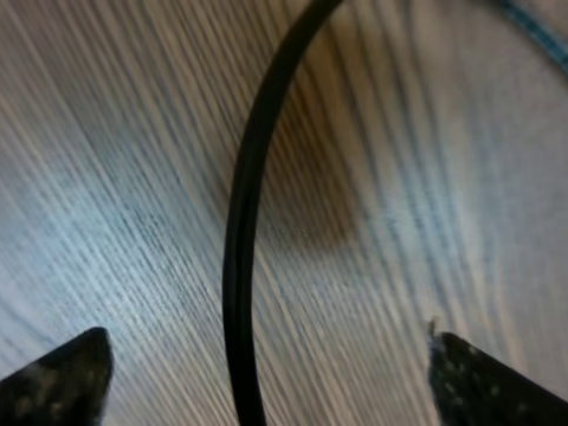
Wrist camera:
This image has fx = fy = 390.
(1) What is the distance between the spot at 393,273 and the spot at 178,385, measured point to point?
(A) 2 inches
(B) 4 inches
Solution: B
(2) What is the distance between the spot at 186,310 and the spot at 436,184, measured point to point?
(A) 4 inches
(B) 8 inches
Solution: A
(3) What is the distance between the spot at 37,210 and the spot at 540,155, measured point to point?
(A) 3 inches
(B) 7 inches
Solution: B
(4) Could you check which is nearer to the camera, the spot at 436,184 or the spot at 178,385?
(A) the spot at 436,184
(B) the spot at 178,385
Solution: A
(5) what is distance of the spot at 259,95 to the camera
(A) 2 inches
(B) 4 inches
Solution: B
